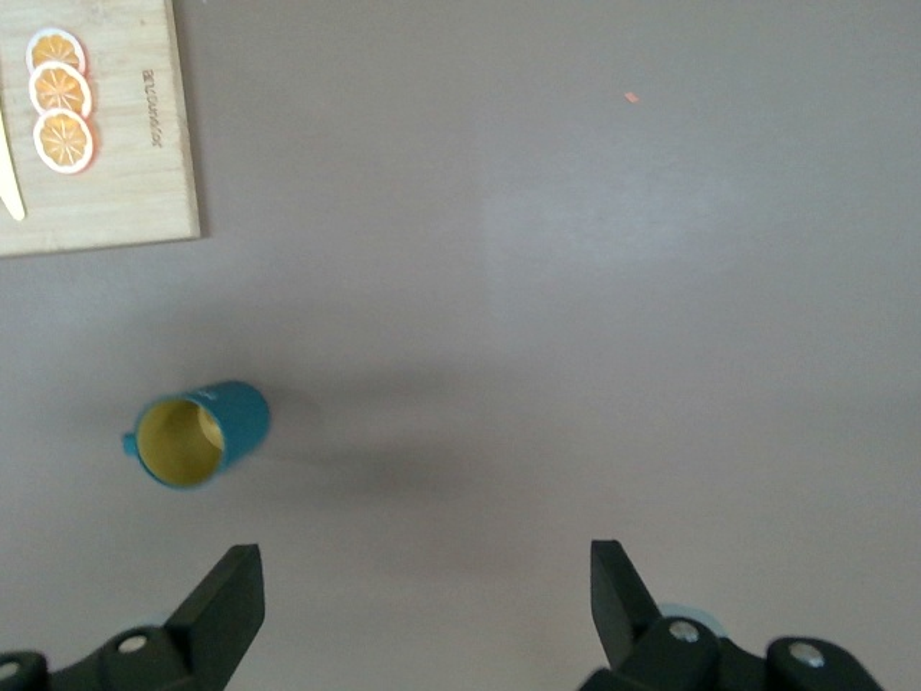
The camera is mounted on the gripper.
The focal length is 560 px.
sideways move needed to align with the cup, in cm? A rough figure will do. Left 25 centimeters
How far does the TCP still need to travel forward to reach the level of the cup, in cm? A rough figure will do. 37 centimeters
